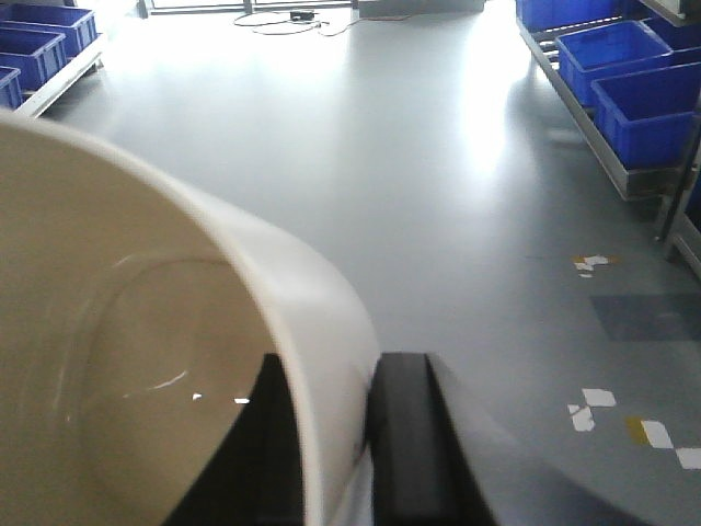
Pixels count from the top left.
Q1. How far does the spot at (653, 203) lie from the point of view of this shot?
1) 1.85m 2) 0.42m 3) 0.88m
A1. 1

Q2. The spot at (375, 80) closer than 1m to the lens?
1) Yes 2) No
A2. 2

Q3. Please report the distance between the lens and the spot at (460, 356).
1) 1.39m 2) 0.67m
A3. 1

Q4. If I drew a straight line from the spot at (653, 203) to the spot at (340, 185), how long would it be?
1) 0.50m 2) 1.09m
A4. 2

Q5. From the camera, how far is the spot at (340, 185)?
1) 2.08m 2) 1.28m 3) 0.78m
A5. 1

Q6. Work out how far the spot at (297, 353) is from the camera's viewpoint.
1) 0.05m 2) 0.08m
A6. 2

Q7. The spot at (687, 150) — depth?
1) 0.32m 2) 1.54m 3) 0.70m 4) 0.15m
A7. 2

